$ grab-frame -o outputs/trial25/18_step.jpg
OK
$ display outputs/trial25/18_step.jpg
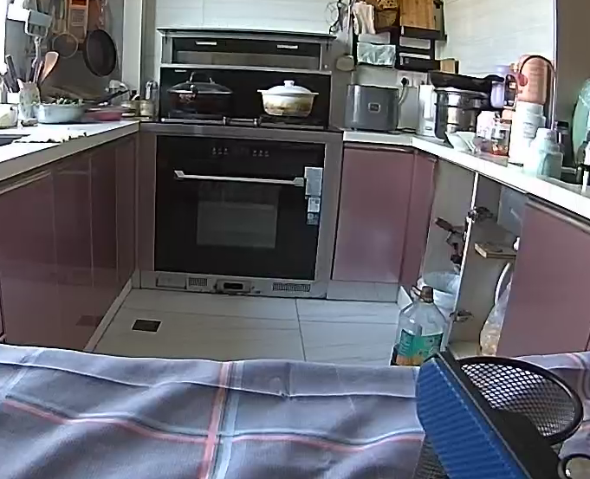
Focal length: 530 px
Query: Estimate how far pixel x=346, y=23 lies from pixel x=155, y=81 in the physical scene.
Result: 1.08 m
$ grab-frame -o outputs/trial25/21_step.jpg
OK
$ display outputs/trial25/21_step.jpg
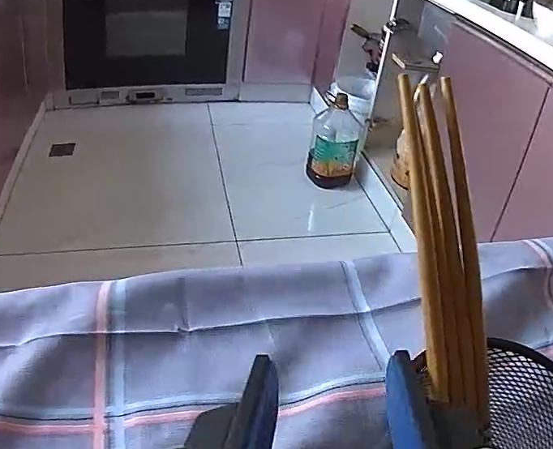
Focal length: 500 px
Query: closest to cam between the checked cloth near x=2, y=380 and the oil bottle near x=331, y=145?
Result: The checked cloth
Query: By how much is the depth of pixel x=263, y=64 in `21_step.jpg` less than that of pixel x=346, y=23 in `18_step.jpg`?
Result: 0.44 m
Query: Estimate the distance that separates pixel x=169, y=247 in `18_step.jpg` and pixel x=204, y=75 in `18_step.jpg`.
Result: 0.88 m
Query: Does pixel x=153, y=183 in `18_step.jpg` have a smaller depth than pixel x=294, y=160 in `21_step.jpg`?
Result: No
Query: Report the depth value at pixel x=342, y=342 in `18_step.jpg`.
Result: 2.14 m
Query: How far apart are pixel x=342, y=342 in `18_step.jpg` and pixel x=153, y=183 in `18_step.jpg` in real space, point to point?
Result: 1.09 m
